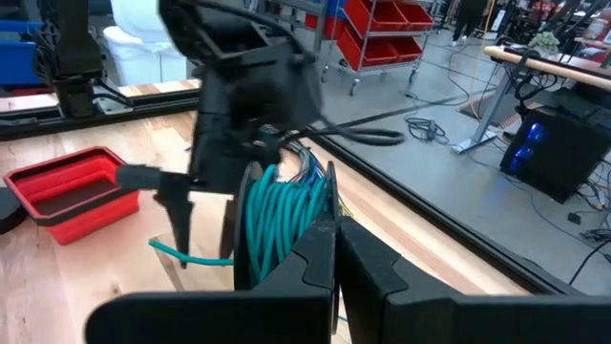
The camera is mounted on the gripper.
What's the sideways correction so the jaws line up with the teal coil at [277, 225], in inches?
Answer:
left: 0.8
